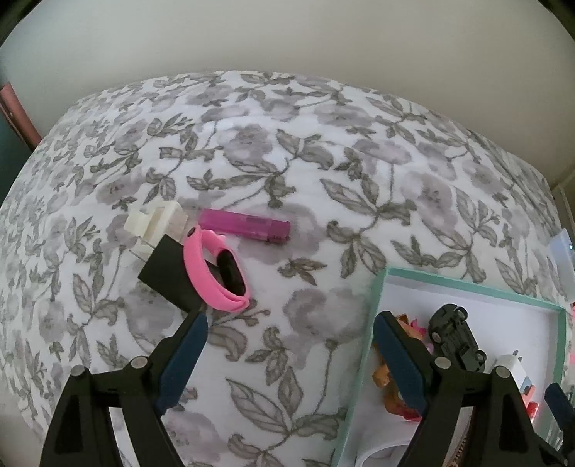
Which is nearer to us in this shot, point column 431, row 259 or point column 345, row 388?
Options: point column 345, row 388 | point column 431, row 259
point column 345, row 388
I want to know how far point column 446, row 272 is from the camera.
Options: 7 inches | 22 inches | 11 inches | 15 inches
7 inches
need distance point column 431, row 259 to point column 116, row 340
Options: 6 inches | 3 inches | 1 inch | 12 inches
12 inches
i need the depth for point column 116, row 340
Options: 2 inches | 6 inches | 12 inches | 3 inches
6 inches
